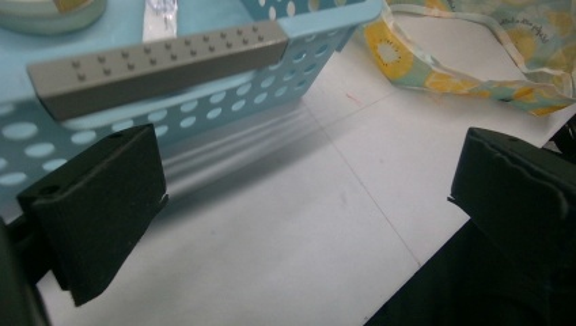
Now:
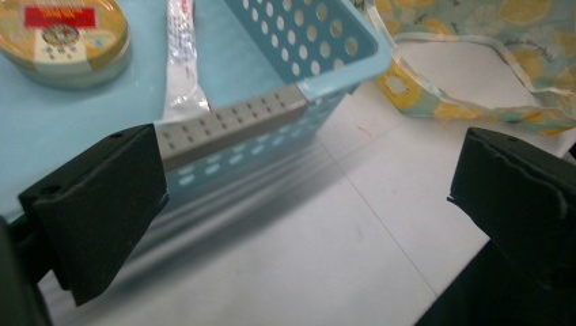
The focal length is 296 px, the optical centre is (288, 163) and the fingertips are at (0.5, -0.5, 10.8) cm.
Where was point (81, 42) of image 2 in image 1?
out of view
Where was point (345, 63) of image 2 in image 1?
[325, 6]
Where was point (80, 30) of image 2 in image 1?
out of view
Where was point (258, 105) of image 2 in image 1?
[233, 35]
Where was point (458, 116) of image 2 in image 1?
[450, 89]
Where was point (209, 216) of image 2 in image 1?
[185, 175]
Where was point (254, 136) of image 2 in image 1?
[231, 77]
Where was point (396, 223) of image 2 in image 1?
[381, 192]
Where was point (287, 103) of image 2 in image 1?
[265, 38]
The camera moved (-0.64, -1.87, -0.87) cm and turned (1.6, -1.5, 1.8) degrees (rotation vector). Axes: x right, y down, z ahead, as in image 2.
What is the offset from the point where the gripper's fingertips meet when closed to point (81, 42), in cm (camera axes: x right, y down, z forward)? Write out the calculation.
Same point in image 1: out of view, so can't triangulate
Depth ≈ 17.3 cm
Right of the camera ≈ -12.3 cm
Down from the camera ≈ -7.2 cm
Offset = (right, down, depth) - fingertips = (-12.3, -7.2, 17.3) - (0.5, -0.5, 10.8) = (-12.8, -6.7, 6.5) cm
Would closing now pinch that exact spot? no
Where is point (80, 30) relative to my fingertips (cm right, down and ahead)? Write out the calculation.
Same point in image 1: out of view, so can't triangulate
Depth ≈ 17.6 cm
Right of the camera ≈ -12.5 cm
Down from the camera ≈ -8.0 cm
Offset = (right, down, depth) - fingertips = (-12.5, -8.0, 17.6) - (0.5, -0.5, 10.8) = (-13.0, -7.5, 6.8) cm
Would closing now pinch that exact spot? no
